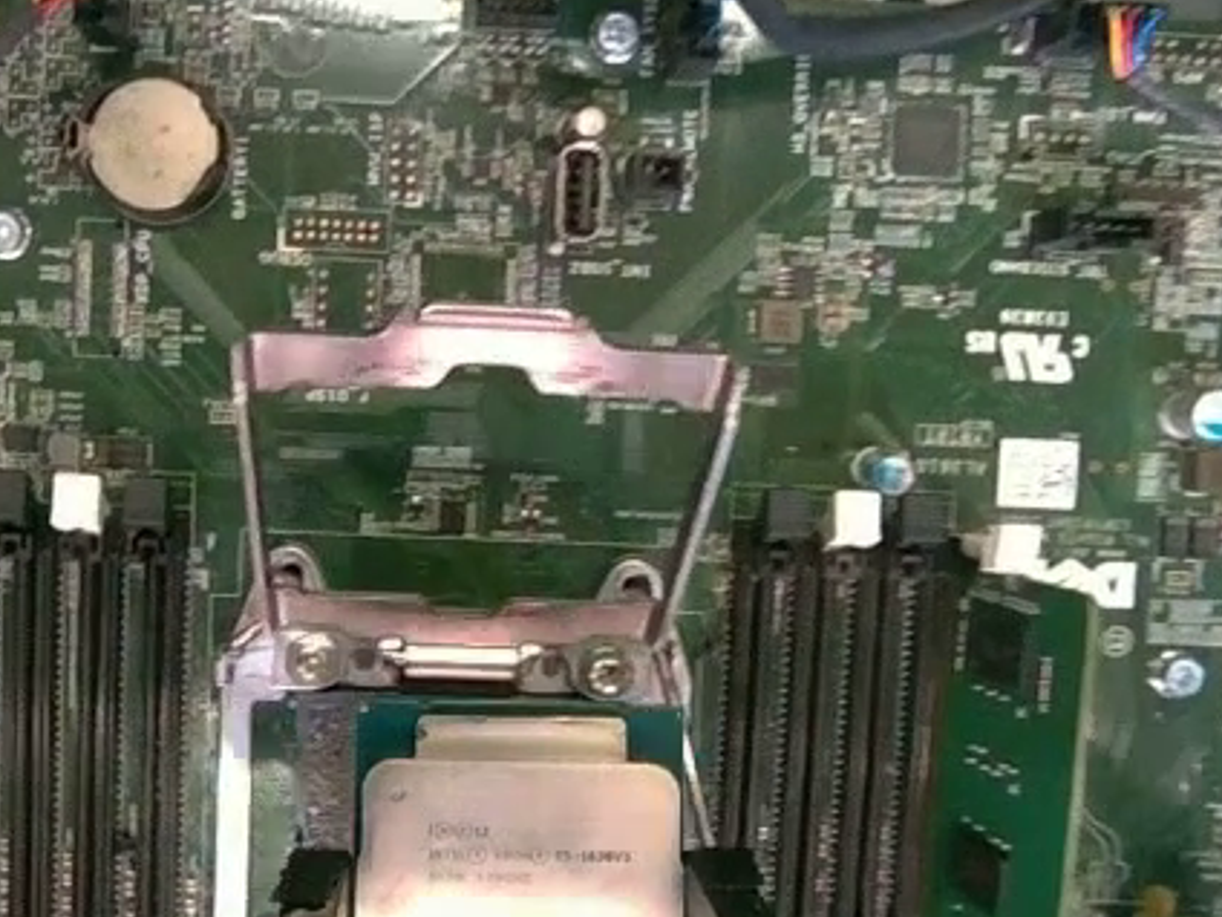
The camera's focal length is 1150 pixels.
is the round battery at (157,142) thinner than 1cm across
True or false?
false
How long would a straight line from the cpu at (508,883) to the round battery at (157,142) be?
approx 11.8cm
Which sits further from the lens, the round battery at (157,142) or the cpu at (508,883)?
The round battery is farther.
